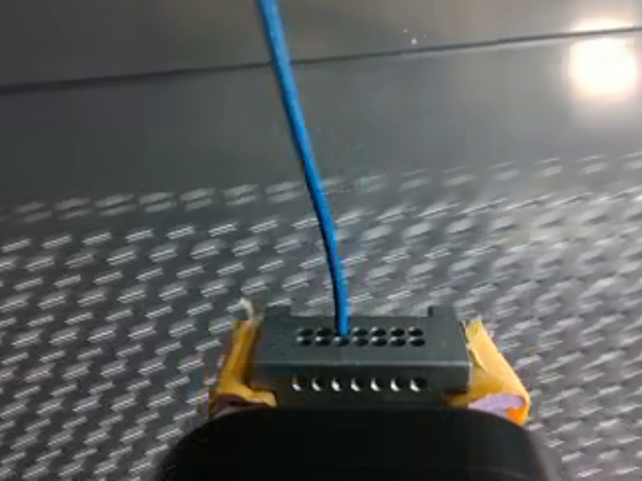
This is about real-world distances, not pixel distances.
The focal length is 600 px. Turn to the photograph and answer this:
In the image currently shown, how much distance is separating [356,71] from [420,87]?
28 millimetres

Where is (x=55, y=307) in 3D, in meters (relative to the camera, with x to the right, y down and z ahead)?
(-0.130, 0.033, 0.302)

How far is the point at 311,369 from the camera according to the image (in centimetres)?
11.1

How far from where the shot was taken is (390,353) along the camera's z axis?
11.3 cm

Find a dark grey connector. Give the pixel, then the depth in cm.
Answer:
(362,347), 11.5 cm

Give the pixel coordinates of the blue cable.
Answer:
(307,163)

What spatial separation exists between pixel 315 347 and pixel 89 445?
262 mm

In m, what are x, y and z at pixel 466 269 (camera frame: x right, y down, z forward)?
(0.069, 0.014, 0.285)

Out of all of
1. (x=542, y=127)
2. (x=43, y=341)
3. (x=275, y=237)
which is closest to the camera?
(x=542, y=127)

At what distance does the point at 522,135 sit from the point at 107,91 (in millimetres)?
181

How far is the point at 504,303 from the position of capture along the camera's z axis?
0.948 feet

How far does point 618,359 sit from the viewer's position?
295 mm

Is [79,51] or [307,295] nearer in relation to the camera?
[79,51]

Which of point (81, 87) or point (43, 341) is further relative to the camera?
point (43, 341)

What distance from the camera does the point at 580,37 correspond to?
0.25 metres

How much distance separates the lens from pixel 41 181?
0.28 metres

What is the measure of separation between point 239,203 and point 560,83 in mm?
150

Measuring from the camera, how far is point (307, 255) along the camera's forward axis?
11.28 inches

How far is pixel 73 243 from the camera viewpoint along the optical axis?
291 millimetres
